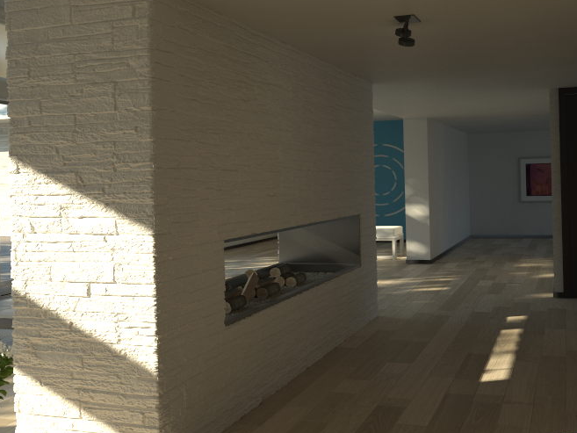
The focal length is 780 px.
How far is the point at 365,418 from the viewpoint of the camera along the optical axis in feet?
12.5

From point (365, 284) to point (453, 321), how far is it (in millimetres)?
770

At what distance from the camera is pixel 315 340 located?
4.97m

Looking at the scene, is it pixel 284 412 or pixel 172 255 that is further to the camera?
pixel 284 412

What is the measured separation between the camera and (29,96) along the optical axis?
10.6ft

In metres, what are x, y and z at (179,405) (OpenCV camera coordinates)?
(-0.45, 0.78, 3.24)

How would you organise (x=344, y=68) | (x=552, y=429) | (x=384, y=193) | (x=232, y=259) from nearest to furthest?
(x=552, y=429)
(x=344, y=68)
(x=232, y=259)
(x=384, y=193)

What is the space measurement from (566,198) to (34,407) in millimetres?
5454

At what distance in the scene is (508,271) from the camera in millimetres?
9395

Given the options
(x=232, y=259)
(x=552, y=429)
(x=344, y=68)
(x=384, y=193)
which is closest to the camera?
(x=552, y=429)

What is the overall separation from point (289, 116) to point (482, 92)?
3485 mm

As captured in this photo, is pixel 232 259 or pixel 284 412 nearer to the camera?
pixel 284 412

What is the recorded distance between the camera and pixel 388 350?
527 cm

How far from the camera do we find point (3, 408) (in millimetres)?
4102

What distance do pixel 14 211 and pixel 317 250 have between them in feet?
10.7

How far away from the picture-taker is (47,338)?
3246mm

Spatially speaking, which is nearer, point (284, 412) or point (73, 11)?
point (73, 11)

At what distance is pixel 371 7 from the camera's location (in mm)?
3596

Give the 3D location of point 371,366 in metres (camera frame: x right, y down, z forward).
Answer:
(0.51, 0.92, 4.84)

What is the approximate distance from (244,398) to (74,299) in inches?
43.5

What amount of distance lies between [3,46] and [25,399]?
18.9 ft

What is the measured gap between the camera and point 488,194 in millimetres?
14525

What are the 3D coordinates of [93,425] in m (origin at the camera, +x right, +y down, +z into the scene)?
(-0.79, 0.85, 3.19)
